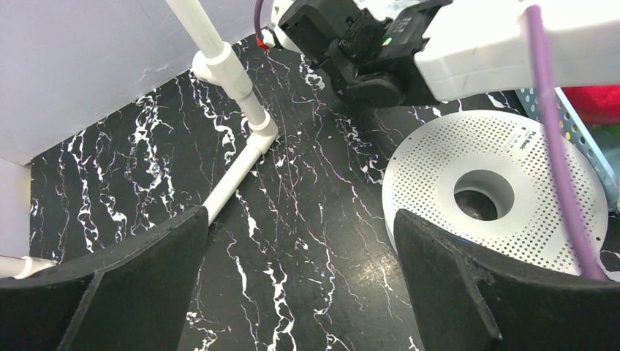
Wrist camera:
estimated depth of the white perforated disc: 13.1 in
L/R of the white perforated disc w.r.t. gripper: right
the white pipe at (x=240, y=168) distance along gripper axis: 8.6 in
